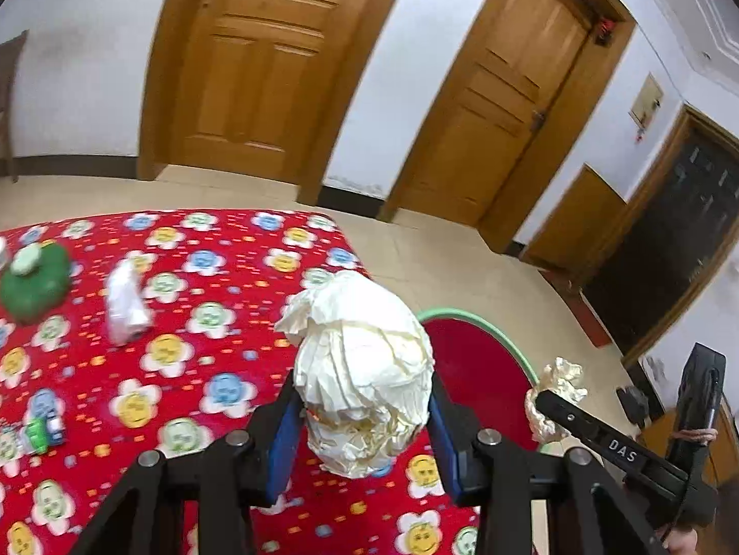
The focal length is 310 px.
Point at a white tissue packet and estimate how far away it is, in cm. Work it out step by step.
Pixel: (364, 362)
Edges: (297, 390), (431, 351)
Apparent size = √((431 − 297)² + (390 − 351)²) = 140 px
Actual size ≈ 4.5 cm
Distance from the camera = focal length × actual size / apparent size = 310 × 4.5 / 140 = 10.0 cm
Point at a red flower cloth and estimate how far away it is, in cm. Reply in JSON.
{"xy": [370, 550], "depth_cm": 15.7}
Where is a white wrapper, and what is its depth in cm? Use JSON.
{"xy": [126, 313], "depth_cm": 18.5}
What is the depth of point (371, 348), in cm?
9.5
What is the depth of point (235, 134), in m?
1.359
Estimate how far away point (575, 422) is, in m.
0.165
